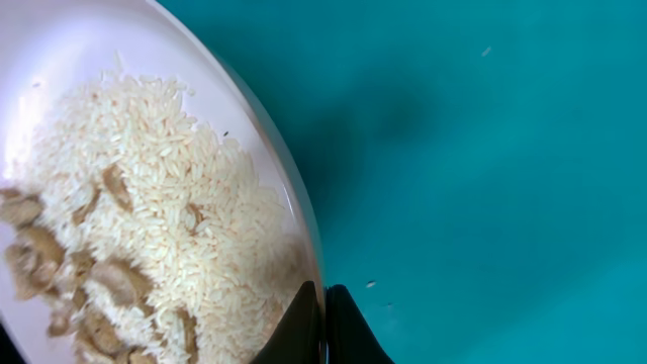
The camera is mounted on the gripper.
Operator: What distance is there between point <588, 293> and point <482, 340> in centimeters? Roughly is fine. Tell me briefly.
Robot: Somewhere around 5 cm.
Operator: Next: point <273, 240> or point <588, 293>, which is closer to the camera? Tell me briefly.
Robot: The closer one is point <273, 240>.
Operator: How far into the scene is point <486, 329>, counting from the camera in centimeters? Roughly is fine. Tell me briefly.
Robot: Somewhere near 17 cm.
Operator: Is it point <554, 56> or point <482, 340> that's farther from the camera? Tell me briefly.
Robot: That's point <482, 340>.
